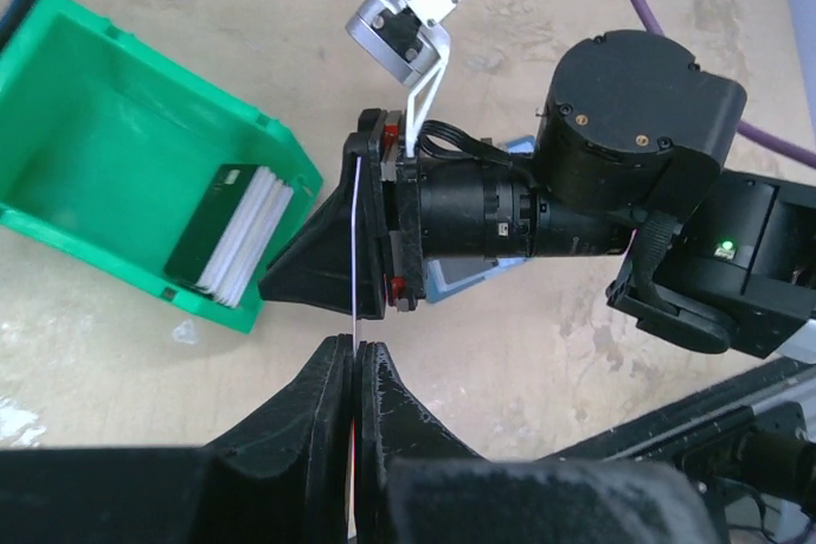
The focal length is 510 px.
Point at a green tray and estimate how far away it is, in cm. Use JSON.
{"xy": [92, 138], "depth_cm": 33.4}
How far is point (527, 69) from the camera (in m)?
0.47
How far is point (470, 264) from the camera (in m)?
0.43
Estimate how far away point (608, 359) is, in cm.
49.0
